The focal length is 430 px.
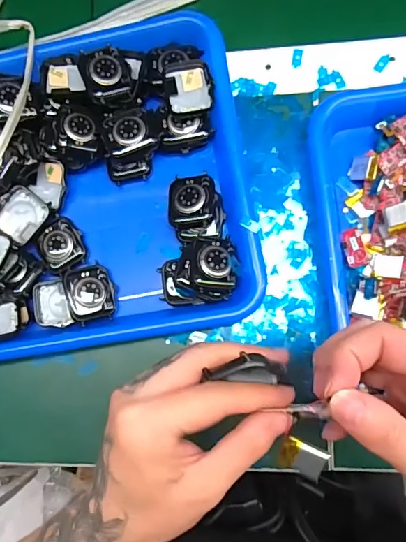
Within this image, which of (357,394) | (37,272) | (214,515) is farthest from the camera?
(214,515)

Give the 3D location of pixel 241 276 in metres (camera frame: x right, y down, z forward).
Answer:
(0.028, 0.005, 0.327)

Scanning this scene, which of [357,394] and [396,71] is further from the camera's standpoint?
[396,71]

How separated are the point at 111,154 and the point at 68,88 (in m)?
0.072

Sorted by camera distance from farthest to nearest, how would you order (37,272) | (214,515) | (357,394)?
(214,515)
(37,272)
(357,394)

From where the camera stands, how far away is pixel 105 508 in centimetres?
21.0

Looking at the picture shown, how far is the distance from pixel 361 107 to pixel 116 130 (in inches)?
7.31

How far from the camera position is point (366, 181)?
340mm

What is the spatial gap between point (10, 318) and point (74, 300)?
5.6 centimetres

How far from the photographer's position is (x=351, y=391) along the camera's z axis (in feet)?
0.657

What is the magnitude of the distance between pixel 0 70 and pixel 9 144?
0.235 feet

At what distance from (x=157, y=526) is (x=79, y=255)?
0.210 meters

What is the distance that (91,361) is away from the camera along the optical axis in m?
0.340

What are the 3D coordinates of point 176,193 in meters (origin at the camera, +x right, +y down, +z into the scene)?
(-0.022, -0.061, 0.341)

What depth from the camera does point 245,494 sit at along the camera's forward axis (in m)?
0.395

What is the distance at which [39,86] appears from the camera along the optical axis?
0.345 meters

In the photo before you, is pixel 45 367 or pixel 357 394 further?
pixel 45 367

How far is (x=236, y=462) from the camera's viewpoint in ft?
0.695

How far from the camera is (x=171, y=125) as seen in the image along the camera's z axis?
0.344 meters

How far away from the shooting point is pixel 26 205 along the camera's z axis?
34.3cm

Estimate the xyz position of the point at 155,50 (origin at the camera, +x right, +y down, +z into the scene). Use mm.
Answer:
(-40, -177, 352)

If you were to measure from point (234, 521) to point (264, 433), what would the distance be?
217mm

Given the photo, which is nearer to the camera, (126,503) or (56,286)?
(126,503)
